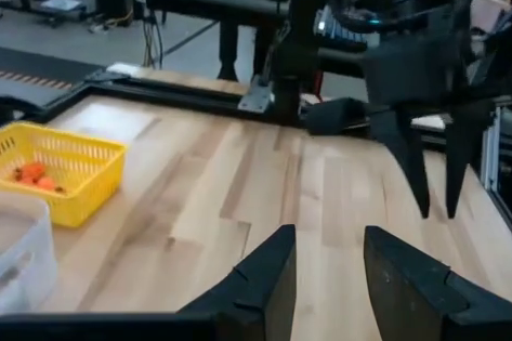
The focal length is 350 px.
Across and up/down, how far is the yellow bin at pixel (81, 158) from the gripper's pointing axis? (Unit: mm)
Left 291 millimetres, down 71 millimetres
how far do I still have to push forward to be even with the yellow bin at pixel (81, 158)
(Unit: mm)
330 millimetres
